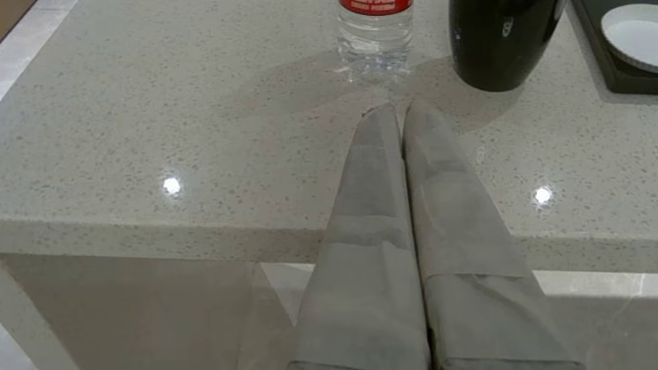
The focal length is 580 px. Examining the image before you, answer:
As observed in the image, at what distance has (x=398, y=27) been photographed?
1.524ft

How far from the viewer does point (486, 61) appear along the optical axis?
17.87 inches

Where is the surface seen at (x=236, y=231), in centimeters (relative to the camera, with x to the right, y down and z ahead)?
(-5.9, 2.9, 37.6)

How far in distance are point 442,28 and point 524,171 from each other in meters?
0.200

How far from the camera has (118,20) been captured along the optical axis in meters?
0.558

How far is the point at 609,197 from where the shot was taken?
0.397 m

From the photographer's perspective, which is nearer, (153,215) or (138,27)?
(153,215)

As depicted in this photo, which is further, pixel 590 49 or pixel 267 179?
pixel 590 49

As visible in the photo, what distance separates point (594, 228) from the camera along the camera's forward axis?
377 mm

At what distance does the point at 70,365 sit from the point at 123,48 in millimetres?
286

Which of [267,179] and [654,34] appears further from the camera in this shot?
[654,34]

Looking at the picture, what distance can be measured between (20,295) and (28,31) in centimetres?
190.4

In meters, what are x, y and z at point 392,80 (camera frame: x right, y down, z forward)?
(0.055, -0.090, 0.496)

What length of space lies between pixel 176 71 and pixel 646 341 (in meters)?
1.093

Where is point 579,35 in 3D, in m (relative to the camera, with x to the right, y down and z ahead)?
(0.241, -0.144, 0.543)

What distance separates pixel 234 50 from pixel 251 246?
21.8 centimetres

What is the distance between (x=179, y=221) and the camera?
37.8 centimetres

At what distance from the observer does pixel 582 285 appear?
124.2cm

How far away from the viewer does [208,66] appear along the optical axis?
507mm

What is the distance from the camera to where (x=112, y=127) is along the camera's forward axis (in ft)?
1.459

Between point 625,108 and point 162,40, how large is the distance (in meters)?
0.409
